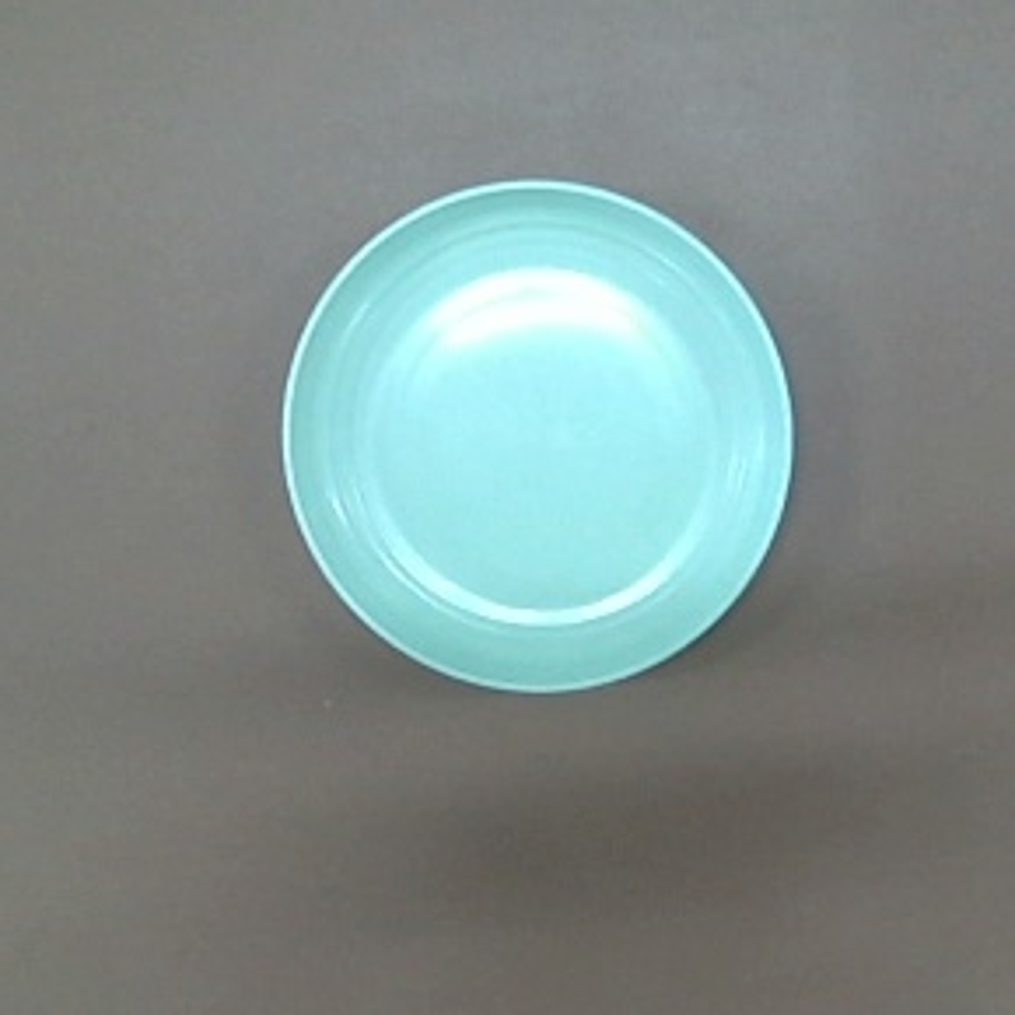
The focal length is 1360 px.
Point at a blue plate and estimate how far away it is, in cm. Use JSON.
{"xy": [540, 407], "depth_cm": 54.0}
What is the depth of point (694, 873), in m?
0.579
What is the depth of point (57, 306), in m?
0.546
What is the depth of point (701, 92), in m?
0.523
